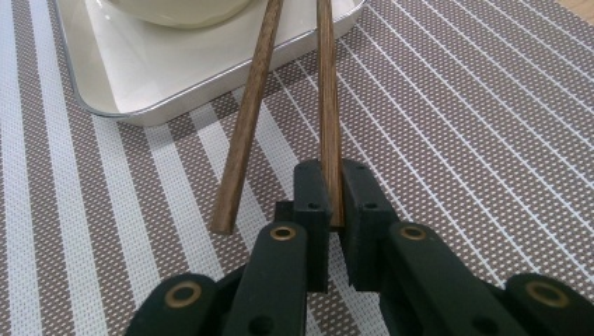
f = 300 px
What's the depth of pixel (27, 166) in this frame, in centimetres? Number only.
14.1
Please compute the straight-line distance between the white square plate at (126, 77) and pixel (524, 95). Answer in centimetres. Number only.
18.8
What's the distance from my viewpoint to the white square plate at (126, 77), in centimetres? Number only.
15.6
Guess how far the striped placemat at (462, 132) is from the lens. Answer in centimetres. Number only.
12.5
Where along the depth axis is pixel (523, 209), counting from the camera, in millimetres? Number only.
110
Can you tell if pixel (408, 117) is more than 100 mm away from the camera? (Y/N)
Y.
